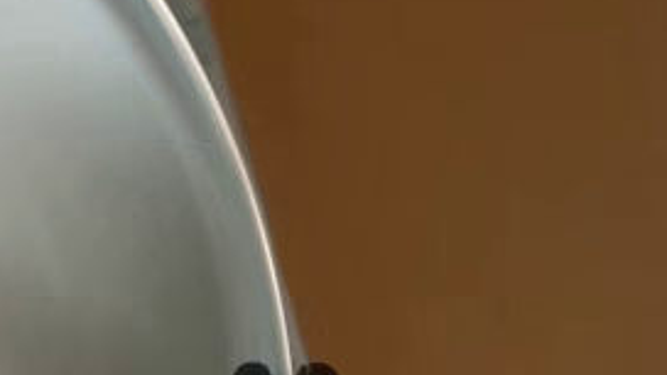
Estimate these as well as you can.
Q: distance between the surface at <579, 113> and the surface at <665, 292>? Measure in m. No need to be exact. 0.11 meters
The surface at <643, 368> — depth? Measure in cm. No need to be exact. 48 centimeters
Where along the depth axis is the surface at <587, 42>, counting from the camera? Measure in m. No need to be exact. 0.46 meters
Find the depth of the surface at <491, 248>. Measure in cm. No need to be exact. 50 centimeters
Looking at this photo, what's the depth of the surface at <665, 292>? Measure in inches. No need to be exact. 18 inches
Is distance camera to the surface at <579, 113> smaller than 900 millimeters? yes
